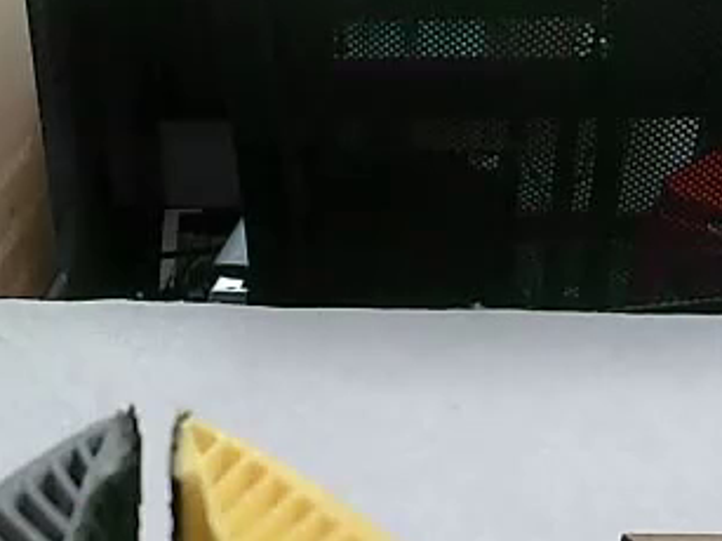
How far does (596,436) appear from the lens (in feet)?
1.341

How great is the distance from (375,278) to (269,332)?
0.282m

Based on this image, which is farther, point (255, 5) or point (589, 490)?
point (255, 5)

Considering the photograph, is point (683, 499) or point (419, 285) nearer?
point (683, 499)

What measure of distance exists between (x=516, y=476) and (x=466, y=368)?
0.060 m

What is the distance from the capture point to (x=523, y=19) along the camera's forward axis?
0.632 metres

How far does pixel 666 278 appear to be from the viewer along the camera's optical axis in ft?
2.359

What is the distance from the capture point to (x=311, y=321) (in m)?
0.453

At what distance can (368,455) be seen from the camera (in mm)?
384

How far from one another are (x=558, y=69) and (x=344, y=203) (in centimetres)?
15.4

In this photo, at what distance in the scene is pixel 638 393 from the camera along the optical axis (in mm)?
432

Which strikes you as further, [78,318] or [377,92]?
[377,92]

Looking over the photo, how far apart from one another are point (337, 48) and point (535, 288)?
210mm

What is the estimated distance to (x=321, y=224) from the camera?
0.700m

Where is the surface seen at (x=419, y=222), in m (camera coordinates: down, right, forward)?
(-0.031, 0.038, 0.699)

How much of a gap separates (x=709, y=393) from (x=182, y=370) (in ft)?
0.664

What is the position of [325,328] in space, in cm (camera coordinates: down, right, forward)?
(2.4, -1.5, 44.9)

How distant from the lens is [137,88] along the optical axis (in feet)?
5.089

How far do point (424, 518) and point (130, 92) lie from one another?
1.293 metres

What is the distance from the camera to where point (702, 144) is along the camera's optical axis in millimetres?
674

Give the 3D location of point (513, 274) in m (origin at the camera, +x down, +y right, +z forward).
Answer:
(0.002, 0.098, 0.718)
